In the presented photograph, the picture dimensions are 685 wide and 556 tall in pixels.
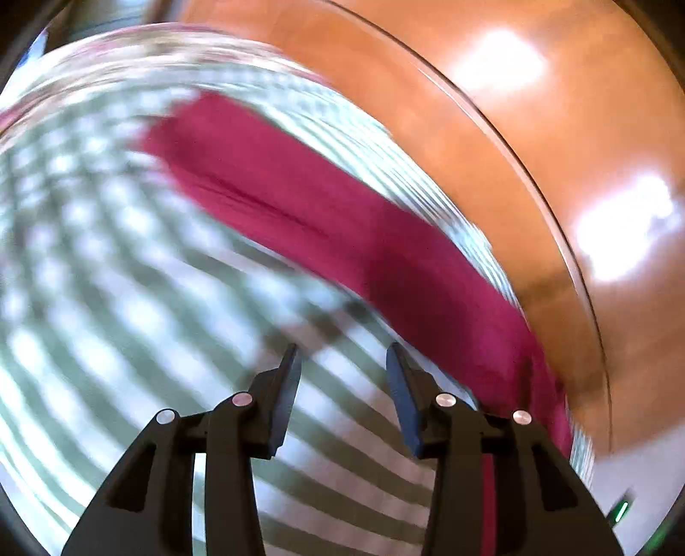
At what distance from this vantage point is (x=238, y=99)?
7.52 inches

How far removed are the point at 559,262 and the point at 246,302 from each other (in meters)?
0.525

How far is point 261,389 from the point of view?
0.265 ft

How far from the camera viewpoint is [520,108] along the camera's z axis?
0.271 meters

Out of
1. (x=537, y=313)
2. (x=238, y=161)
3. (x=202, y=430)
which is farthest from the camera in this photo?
(x=537, y=313)

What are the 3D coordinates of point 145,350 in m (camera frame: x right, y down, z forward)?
(-0.085, 0.027, 0.089)

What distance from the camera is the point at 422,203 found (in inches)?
11.83

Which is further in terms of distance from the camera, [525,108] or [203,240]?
[525,108]

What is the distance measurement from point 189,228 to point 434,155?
1.351 ft

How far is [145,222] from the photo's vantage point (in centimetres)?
11.1

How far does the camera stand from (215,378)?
0.339 feet

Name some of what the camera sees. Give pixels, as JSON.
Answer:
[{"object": "garment", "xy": [300, 201]}, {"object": "striped cover", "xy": [107, 278]}]

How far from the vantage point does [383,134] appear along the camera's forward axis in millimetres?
354

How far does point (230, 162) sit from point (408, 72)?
0.370 meters

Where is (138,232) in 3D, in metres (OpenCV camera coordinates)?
(-0.107, -0.029, 0.107)

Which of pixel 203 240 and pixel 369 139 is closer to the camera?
pixel 203 240

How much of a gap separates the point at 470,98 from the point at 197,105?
0.390 meters

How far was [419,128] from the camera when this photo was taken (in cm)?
37.8
